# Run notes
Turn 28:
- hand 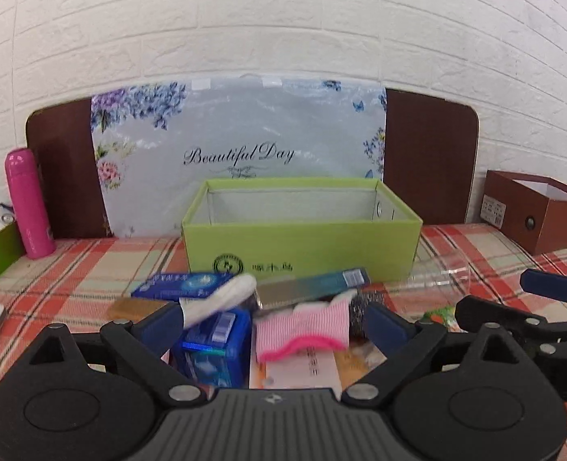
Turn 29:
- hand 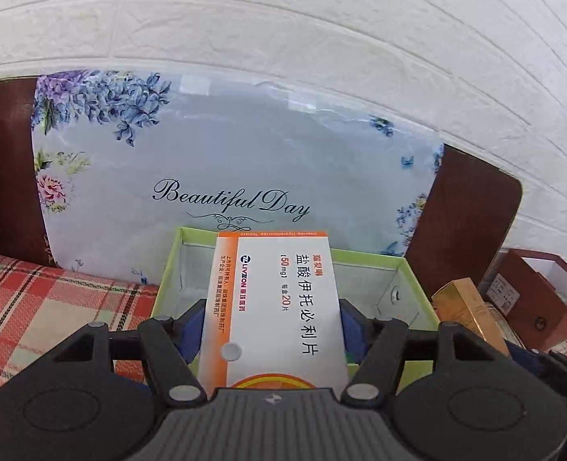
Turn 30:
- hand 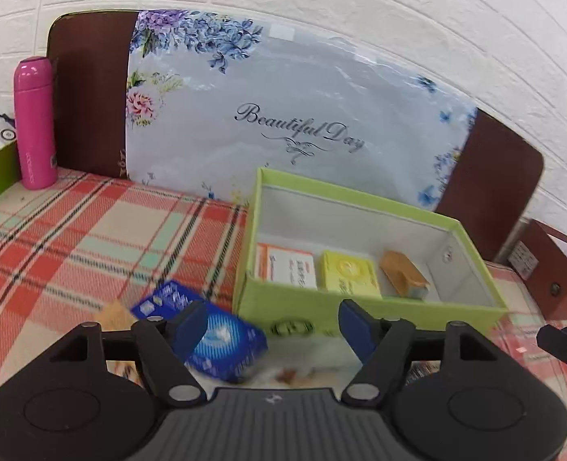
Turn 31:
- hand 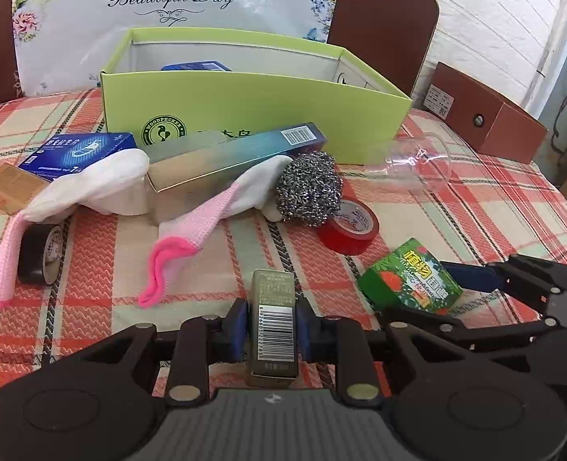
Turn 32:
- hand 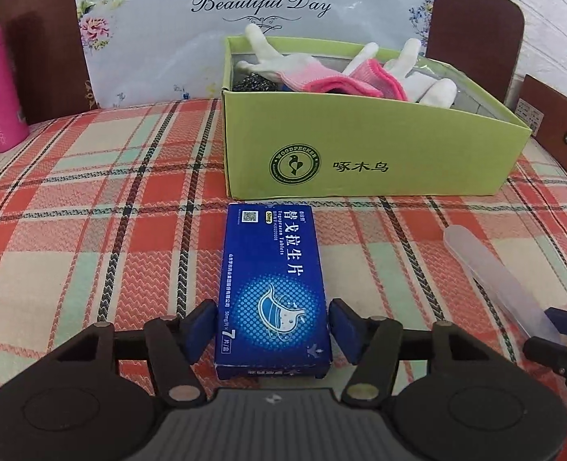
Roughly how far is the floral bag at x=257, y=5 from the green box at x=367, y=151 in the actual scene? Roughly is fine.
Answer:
approximately 25 centimetres
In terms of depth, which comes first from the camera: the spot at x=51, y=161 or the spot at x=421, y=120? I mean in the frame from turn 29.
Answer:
the spot at x=51, y=161
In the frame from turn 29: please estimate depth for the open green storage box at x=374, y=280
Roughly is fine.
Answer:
approximately 38 centimetres
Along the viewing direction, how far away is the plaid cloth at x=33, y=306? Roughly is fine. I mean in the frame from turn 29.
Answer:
approximately 26 centimetres
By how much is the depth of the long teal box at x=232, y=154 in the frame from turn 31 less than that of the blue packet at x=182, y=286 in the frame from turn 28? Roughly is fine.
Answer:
11 centimetres
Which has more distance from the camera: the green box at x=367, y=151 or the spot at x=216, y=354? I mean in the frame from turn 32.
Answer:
the green box at x=367, y=151
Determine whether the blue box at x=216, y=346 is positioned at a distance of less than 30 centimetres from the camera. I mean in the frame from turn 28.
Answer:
yes
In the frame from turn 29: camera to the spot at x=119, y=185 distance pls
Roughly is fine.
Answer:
approximately 29 centimetres
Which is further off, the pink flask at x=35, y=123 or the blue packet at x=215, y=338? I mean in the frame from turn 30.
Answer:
the pink flask
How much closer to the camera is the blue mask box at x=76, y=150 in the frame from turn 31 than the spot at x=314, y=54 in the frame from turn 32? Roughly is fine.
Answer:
10 centimetres
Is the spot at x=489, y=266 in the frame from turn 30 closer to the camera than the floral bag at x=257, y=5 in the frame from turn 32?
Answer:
no
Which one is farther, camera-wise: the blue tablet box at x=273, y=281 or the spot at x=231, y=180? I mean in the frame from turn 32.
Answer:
the spot at x=231, y=180
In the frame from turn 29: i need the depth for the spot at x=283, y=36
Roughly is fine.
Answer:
approximately 26 centimetres
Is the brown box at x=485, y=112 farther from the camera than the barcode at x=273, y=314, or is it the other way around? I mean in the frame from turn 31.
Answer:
the brown box
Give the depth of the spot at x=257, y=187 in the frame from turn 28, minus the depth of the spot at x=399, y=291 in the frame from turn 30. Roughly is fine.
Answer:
13 centimetres
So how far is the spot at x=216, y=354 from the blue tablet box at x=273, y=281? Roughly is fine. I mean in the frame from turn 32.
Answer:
approximately 5 centimetres
